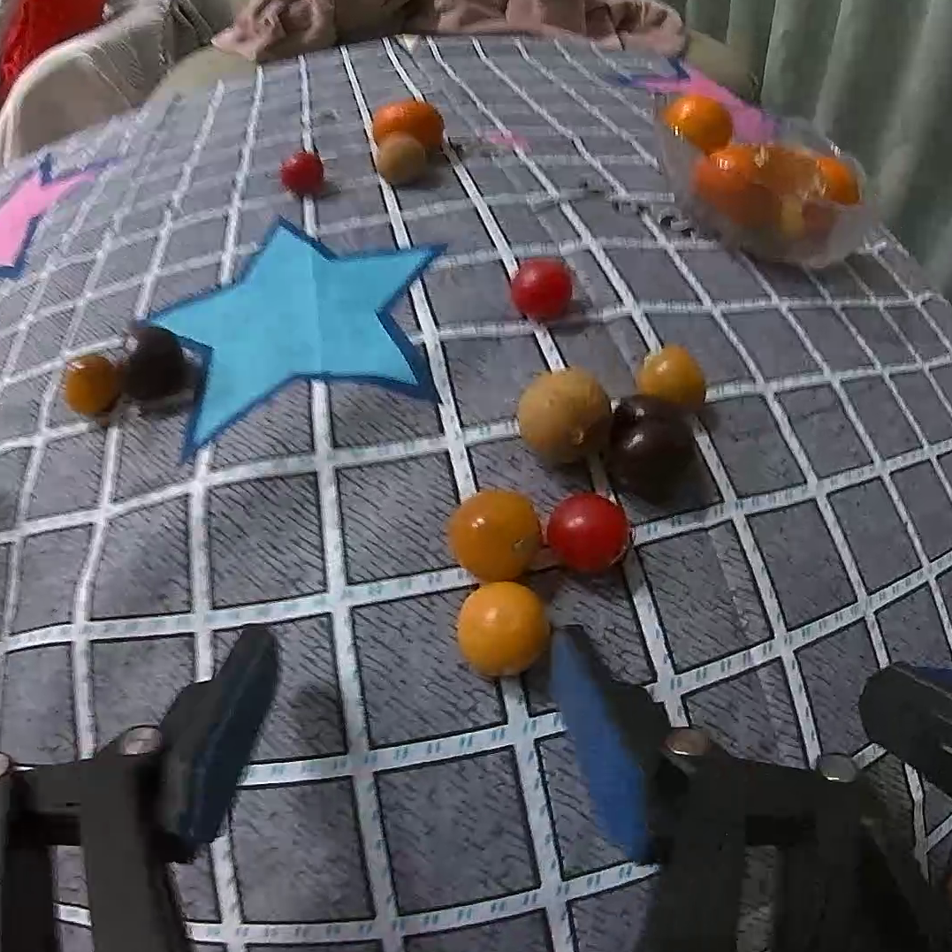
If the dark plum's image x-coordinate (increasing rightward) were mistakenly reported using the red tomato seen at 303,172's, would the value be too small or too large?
too small

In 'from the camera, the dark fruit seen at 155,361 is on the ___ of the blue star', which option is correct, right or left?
left

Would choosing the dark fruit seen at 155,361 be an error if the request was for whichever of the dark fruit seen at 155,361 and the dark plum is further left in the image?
no

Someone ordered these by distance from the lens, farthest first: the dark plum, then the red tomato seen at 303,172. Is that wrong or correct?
wrong

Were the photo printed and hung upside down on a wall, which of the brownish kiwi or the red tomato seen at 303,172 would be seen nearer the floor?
the red tomato

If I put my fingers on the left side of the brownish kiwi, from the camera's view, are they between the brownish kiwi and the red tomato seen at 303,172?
yes

